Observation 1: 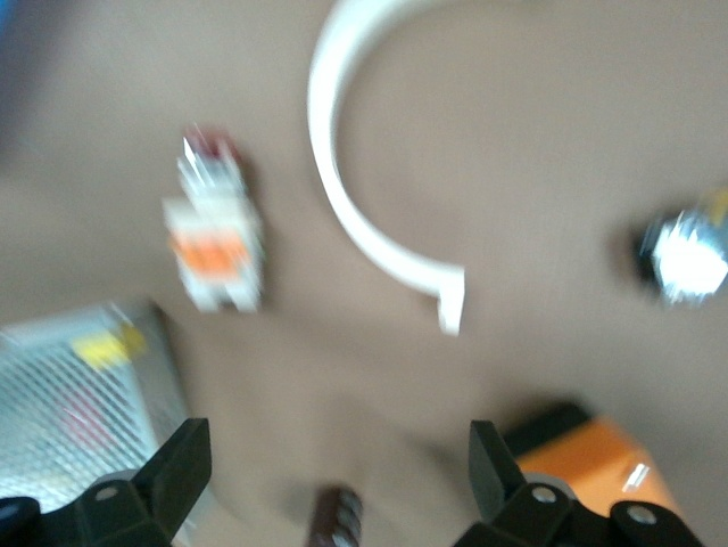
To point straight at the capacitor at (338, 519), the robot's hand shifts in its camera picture down.
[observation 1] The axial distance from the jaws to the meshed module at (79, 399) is 2.0 inches.
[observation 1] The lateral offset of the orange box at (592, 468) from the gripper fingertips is 4.2 inches to the right.
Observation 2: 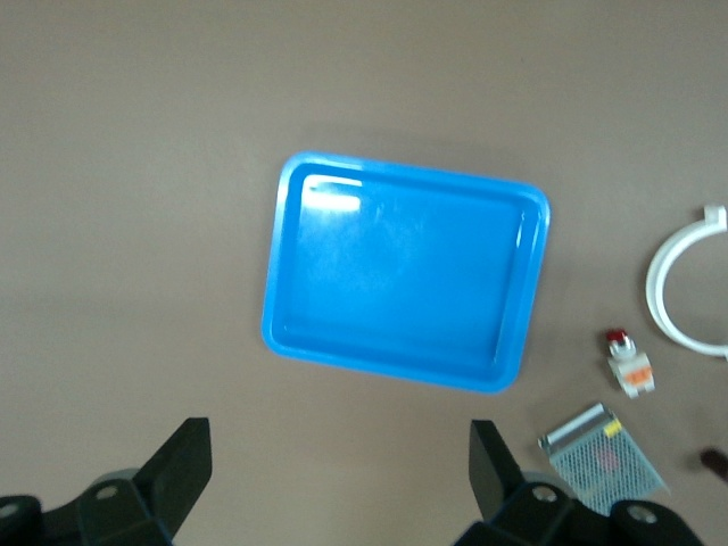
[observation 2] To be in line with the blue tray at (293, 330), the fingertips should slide 3.5 inches to the left.
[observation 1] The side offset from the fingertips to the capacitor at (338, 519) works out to 0.2 inches to the left.
